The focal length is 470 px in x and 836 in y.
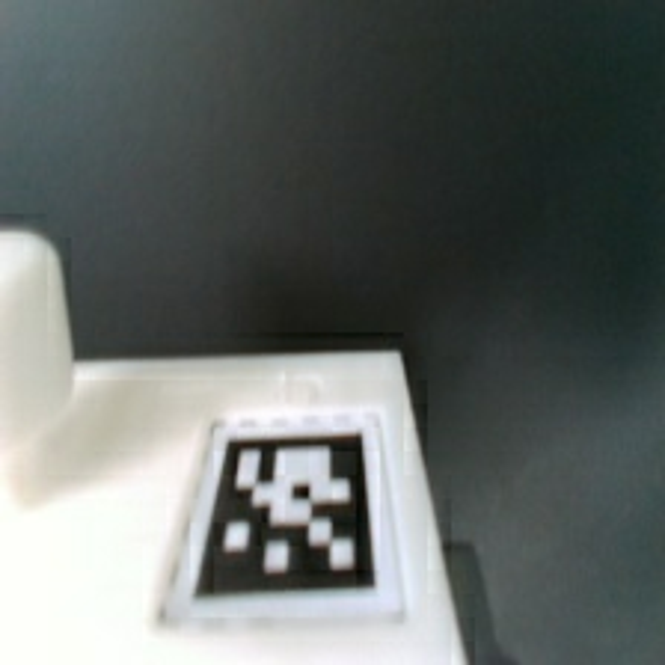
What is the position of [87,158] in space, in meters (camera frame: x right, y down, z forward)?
(-0.051, -0.019, 0.097)

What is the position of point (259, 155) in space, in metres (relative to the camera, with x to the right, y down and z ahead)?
(-0.016, -0.020, 0.096)

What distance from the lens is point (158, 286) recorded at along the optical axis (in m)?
0.10

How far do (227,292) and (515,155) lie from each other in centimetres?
6.1

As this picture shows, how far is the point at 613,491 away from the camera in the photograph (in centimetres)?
10.3

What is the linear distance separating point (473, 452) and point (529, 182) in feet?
0.11

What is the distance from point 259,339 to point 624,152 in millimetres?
77

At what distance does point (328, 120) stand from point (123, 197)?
4.4cm

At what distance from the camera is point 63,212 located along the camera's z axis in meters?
0.10

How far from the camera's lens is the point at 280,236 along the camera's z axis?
0.10 m

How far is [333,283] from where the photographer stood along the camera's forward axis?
9.9cm

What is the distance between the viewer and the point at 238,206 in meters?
0.10

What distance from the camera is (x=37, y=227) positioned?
0.10m

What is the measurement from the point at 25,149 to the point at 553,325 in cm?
11.1

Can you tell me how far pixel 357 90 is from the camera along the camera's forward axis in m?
0.09

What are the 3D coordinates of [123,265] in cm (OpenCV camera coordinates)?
(-4.6, -0.7, 10.0)

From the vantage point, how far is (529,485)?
10.4cm

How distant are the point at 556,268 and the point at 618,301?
0.044ft
